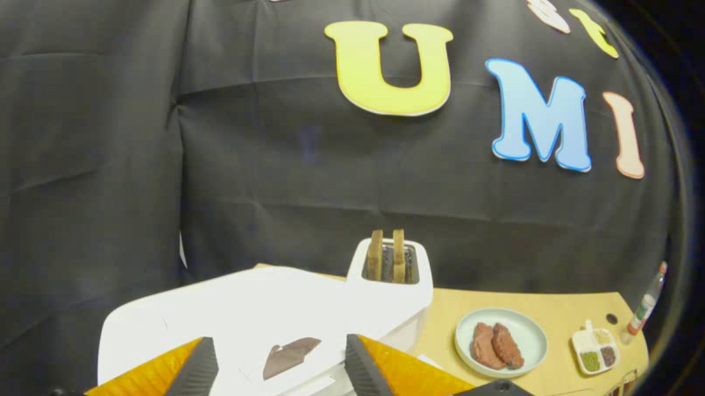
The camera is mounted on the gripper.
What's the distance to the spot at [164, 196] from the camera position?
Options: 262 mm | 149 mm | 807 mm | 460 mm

807 mm

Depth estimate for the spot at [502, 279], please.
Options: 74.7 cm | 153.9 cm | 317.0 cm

74.7 cm

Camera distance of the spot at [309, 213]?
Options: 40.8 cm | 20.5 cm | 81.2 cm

81.2 cm

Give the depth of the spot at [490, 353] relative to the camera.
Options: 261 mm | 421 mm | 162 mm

421 mm

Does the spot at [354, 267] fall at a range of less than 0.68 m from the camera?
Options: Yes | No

Yes

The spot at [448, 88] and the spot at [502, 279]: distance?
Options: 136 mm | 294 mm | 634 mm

634 mm

